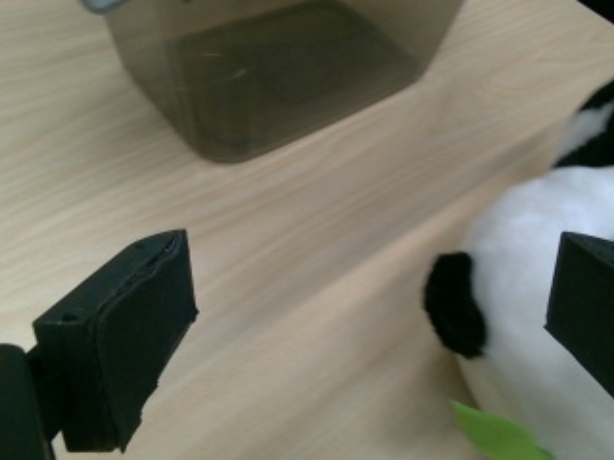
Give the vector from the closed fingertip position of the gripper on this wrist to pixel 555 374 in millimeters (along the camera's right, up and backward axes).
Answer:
(55, -34, -2)

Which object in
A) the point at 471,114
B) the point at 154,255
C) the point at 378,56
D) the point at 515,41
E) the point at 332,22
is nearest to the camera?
the point at 154,255

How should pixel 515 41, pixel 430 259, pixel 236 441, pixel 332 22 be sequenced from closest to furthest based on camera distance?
pixel 236 441
pixel 332 22
pixel 430 259
pixel 515 41

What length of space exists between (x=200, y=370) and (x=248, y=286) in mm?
45

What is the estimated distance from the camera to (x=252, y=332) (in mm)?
196

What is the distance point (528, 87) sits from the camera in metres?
0.331

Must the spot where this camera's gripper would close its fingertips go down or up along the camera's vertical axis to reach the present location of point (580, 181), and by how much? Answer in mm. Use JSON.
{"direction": "up", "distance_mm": 27}

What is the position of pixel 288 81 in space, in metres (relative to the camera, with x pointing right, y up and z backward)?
(-0.009, 0.077, -0.217)

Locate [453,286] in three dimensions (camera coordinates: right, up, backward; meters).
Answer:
(0.057, -0.022, -0.157)

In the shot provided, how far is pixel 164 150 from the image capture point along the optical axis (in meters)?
0.248

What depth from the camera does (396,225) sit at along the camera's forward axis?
0.239 meters

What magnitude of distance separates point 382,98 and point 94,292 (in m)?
0.261

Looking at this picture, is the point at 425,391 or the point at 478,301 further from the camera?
the point at 425,391

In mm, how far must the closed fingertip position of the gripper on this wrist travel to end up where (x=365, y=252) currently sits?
116

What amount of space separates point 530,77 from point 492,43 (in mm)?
49

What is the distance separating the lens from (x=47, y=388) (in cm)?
6.3

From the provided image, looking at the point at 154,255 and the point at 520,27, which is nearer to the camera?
the point at 154,255

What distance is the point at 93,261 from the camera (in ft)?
0.675

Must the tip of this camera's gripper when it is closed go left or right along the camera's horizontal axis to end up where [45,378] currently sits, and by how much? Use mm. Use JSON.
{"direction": "left", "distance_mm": 55}

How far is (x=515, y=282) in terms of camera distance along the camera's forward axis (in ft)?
0.446

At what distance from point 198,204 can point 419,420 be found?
0.155m

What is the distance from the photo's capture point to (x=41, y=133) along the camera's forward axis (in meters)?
0.244

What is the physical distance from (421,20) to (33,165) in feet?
0.772

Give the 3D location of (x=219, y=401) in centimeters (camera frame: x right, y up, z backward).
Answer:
(-3.7, -7.3, -17.9)

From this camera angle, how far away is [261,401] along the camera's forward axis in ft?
0.594

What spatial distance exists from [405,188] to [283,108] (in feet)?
0.290

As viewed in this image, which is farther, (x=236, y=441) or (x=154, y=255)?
(x=236, y=441)
